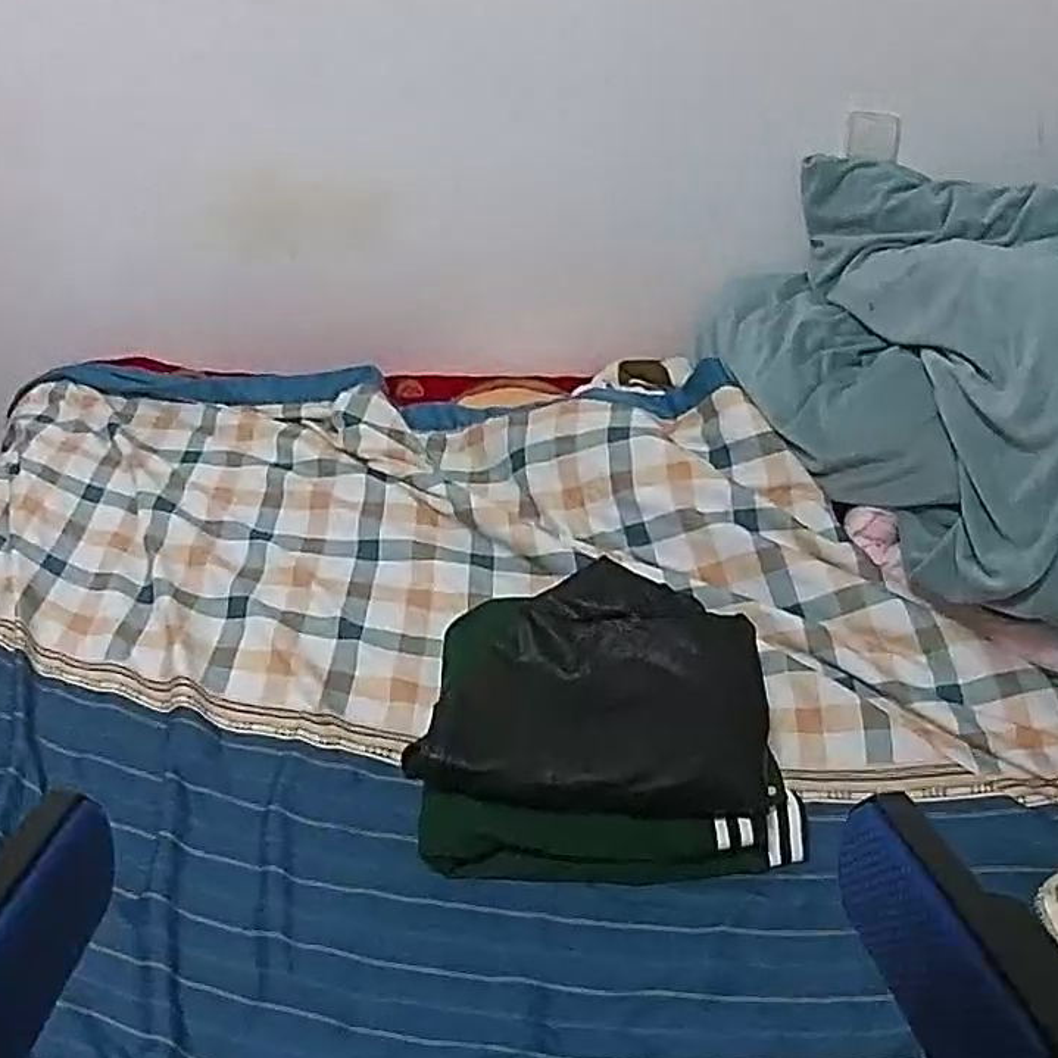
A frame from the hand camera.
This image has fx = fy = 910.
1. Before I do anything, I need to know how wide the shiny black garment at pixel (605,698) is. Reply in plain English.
257 mm or so.
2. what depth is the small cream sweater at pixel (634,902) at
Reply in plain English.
This image doesn't seem to have a small cream sweater in it.
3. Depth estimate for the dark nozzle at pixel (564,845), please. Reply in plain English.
There isn't a dark nozzle in this view.
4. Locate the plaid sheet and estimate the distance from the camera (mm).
(318,551), 996 mm
